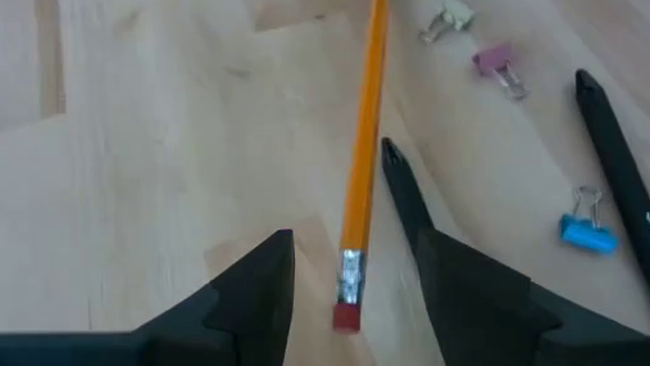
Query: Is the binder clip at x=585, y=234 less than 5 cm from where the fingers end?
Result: Nope
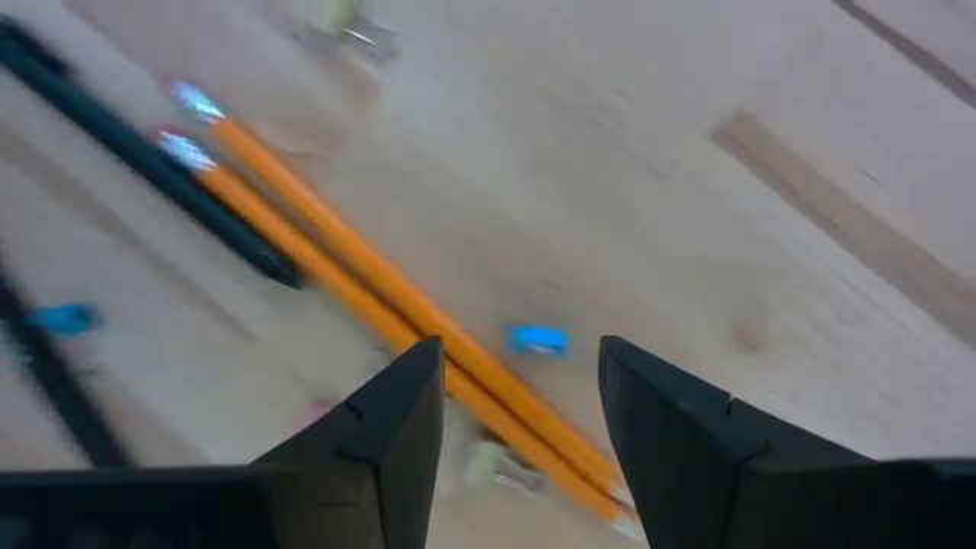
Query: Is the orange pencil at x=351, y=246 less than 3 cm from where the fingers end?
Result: Nope
